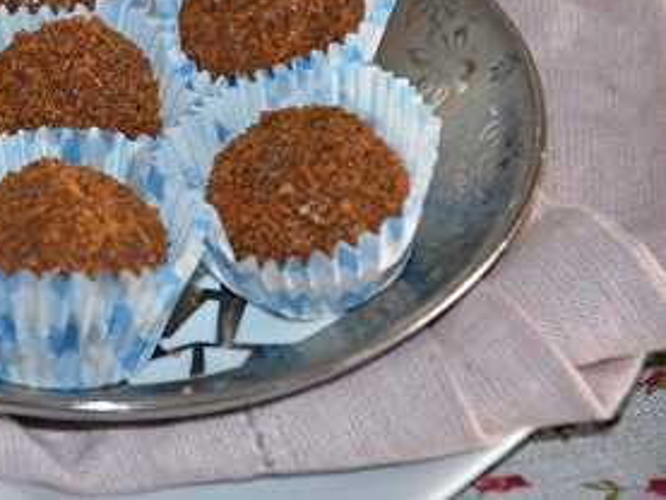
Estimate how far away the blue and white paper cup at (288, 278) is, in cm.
41.1
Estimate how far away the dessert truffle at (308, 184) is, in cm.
39.7
